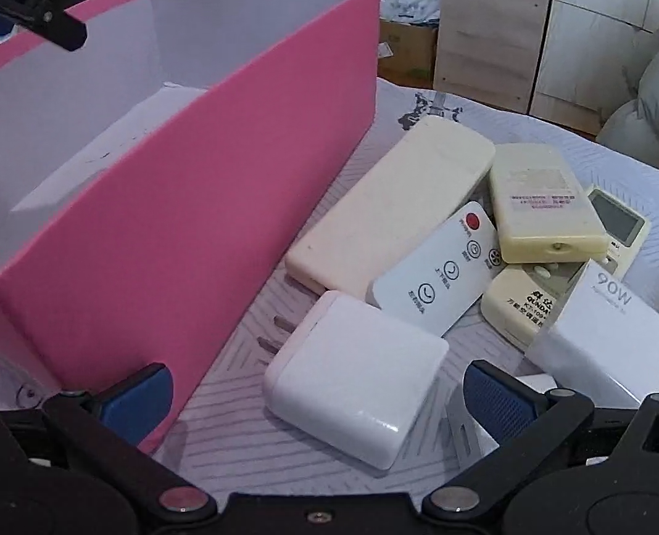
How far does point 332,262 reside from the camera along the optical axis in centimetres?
20.4

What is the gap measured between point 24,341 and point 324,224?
150 mm

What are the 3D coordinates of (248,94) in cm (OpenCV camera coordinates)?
(-2.6, -5.6, 14.0)

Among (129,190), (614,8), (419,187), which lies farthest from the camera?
(614,8)

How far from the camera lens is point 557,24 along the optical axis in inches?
58.32

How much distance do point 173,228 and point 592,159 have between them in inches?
12.53

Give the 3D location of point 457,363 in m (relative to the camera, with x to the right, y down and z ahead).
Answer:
(0.056, 0.042, 0.193)

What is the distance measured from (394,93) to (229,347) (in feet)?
0.886

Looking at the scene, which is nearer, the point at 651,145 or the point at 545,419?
the point at 545,419

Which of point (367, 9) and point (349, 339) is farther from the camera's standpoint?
point (367, 9)

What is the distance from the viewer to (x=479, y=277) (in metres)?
0.215

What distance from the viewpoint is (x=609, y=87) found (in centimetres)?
153.4

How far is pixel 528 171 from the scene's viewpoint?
248 millimetres

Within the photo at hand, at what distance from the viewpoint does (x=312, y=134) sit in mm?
213

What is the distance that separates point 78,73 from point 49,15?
0.352 feet

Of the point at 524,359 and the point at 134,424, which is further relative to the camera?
the point at 524,359

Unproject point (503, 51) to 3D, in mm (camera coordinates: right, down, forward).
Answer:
(737, -905, 1685)

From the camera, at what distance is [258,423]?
0.563 feet

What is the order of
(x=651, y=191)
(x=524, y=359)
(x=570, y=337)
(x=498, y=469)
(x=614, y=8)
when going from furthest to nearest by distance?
1. (x=614, y=8)
2. (x=651, y=191)
3. (x=524, y=359)
4. (x=570, y=337)
5. (x=498, y=469)

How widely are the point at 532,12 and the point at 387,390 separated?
1897 mm

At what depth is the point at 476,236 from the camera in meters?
0.221

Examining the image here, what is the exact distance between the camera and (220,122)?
0.431ft

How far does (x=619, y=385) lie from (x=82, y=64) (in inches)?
14.43
